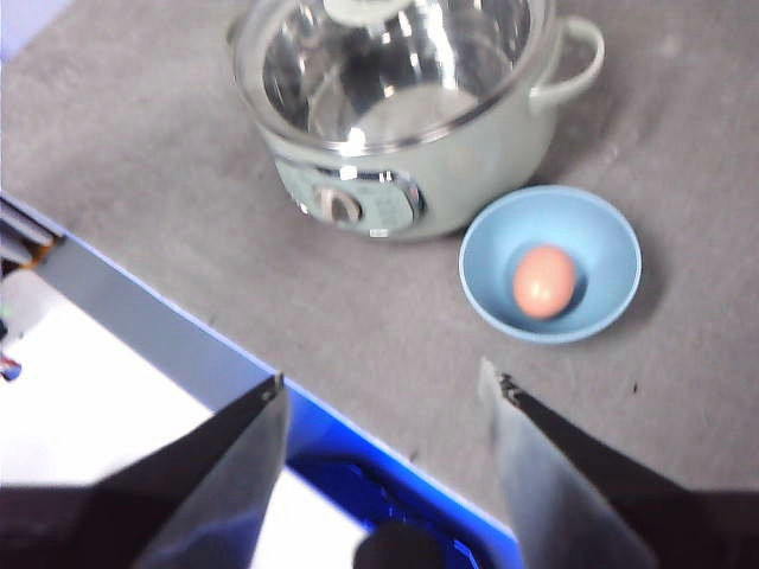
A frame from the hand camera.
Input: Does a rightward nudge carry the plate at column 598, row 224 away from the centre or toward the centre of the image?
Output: away from the centre
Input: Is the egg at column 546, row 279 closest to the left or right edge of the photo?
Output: right
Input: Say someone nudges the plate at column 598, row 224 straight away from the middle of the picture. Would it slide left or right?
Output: right
